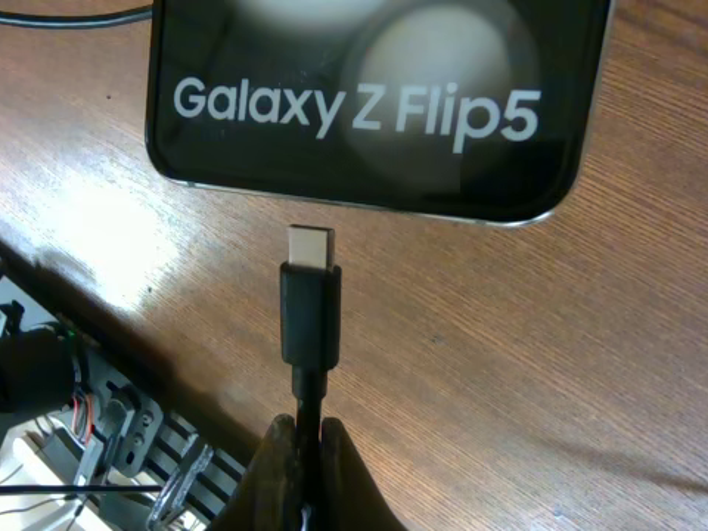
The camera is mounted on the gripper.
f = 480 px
1. I want to know how far the charger seen at x=307, y=311 is from the camera. Report lengths in millimetres. Answer in JSON.
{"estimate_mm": 85}
2. the depth at pixel x=421, y=152 in millimetres? Answer in JSON.
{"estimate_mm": 71}
3. Need depth of pixel x=258, y=457 from the camera. Report lengths in millimetres. Answer in JSON.
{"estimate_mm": 73}
4. Tell me the distance from the viewpoint to pixel x=391, y=444. Report lengths in millimetres. Answer in JSON.
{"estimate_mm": 301}
